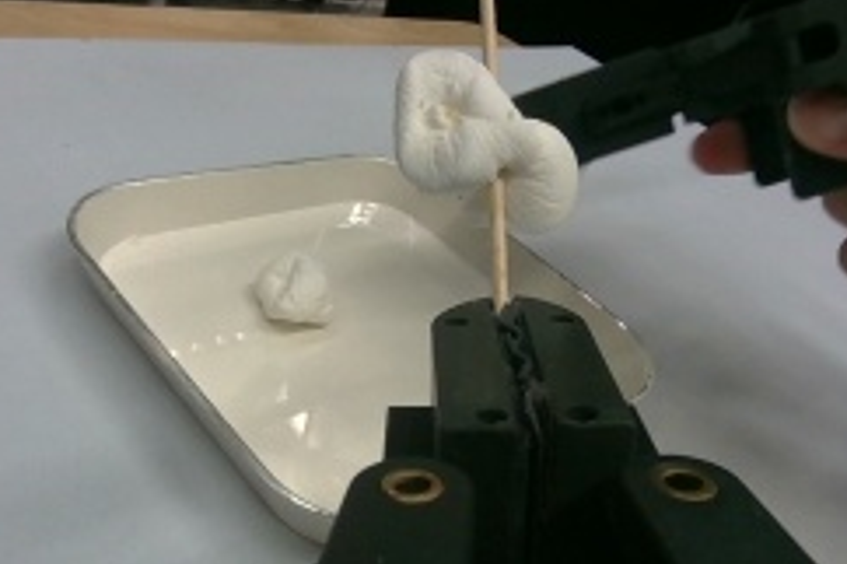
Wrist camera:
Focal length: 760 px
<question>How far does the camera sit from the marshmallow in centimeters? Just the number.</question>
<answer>23.5</answer>
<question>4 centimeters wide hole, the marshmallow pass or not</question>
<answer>yes</answer>
